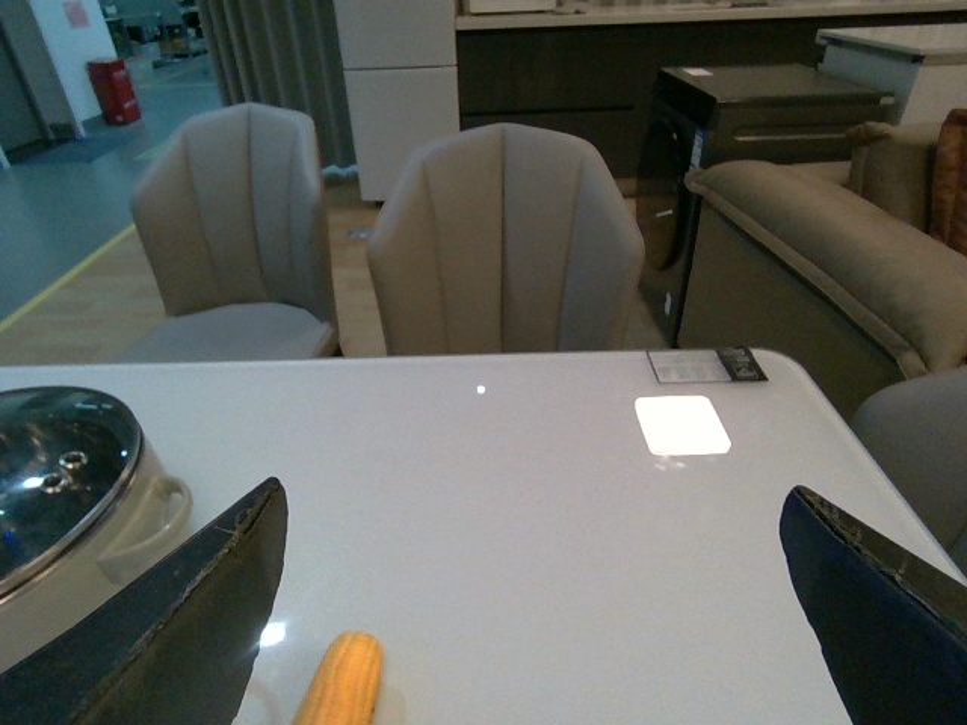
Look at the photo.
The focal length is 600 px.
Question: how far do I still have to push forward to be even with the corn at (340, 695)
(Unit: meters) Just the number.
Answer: 0.144

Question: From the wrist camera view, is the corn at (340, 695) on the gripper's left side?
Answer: Yes.

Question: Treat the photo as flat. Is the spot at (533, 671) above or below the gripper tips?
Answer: Below.

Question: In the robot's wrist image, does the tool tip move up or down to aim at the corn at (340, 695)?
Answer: down

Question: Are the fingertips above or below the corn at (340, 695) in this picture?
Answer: Above.

